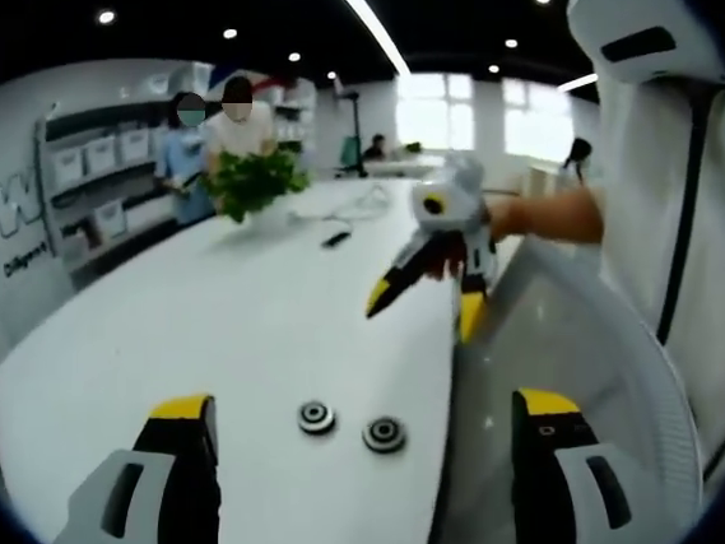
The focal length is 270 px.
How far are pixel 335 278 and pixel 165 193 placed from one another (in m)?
2.738

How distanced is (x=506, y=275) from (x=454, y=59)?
553.9 cm

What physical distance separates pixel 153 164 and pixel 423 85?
4658mm

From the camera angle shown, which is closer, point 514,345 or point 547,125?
point 514,345

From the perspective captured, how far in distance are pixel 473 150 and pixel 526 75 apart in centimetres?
207.7

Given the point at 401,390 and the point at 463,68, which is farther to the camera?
the point at 463,68

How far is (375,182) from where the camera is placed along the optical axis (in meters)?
1.819

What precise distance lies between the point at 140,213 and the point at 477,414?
2.700 m

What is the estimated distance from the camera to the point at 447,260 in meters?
0.325

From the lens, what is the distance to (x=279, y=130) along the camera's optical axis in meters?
3.556

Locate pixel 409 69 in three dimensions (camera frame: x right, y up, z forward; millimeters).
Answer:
(926, 3898, 4093)

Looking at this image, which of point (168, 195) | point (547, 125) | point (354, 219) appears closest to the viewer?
point (354, 219)

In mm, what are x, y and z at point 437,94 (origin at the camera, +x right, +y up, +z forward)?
(1431, 3332, 4172)

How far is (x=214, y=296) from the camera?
0.534 metres

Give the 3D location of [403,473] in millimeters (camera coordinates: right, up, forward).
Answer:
(41, -197, 209)

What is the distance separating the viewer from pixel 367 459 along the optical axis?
22.7cm

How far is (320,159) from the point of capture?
509.9 centimetres

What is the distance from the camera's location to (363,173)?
7.387 ft

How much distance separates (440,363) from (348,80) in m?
5.735

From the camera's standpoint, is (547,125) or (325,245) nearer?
(325,245)

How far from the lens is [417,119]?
445.8cm

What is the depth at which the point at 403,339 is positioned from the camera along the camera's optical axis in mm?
393

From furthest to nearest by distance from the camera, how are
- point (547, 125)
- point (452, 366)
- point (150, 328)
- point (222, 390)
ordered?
point (547, 125) > point (150, 328) > point (452, 366) > point (222, 390)
